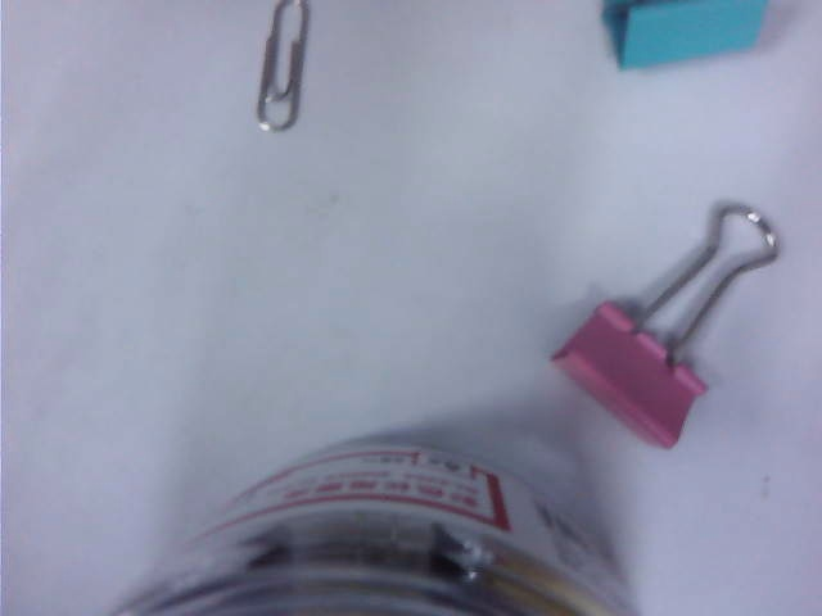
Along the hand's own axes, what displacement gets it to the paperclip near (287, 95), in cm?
In gripper coordinates, the offset from the fingertips to the paperclip near (287, 95) is 2.0 centimetres left, 5.5 centimetres up and 6.7 centimetres forward.
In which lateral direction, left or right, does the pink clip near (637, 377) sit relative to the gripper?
Horizontally, the pink clip near (637, 377) is offset from the gripper to the right.
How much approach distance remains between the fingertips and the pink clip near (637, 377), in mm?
Along the tool axis, the pink clip near (637, 377) sits beyond the tool tip by 27 millimetres.
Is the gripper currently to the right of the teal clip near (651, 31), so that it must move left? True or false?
False
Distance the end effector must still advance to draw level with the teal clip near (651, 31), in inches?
The forward distance from the fingertips along the gripper's pointing direction to the teal clip near (651, 31) is 2.3 inches.
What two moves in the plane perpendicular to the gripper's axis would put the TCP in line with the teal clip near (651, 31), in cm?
In the gripper frame, pointing the fingers straight at the teal clip near (651, 31) calls for a shift of 5.1 centimetres right and 6.8 centimetres up.
